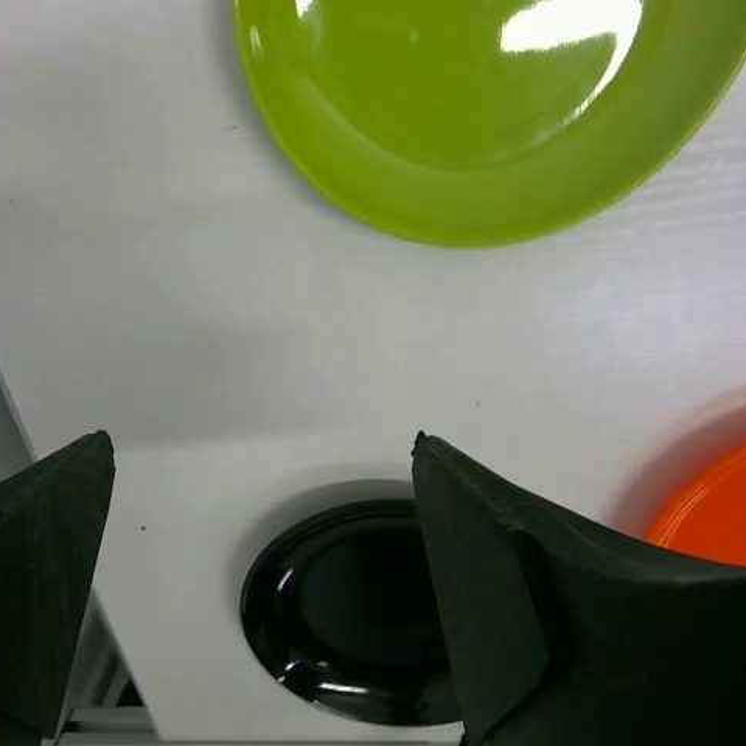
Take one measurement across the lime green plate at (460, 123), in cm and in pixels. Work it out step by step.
True size ≈ 13.3 cm
Opposite edges: (266, 122), (700, 122)
Size in the image = 700 - 266 = 434 px
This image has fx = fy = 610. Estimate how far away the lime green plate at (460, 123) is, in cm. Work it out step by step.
Distance = focal length · true size / size in the image = 610 · 13.3 / 434 = 18.7 cm
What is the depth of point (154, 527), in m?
0.302
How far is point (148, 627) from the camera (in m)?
0.336
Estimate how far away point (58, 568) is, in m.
0.115
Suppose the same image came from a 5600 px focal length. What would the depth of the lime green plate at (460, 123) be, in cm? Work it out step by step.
Distance = focal length · true size / size in the image = 5600 · 13.3 / 434 = 171.6 cm
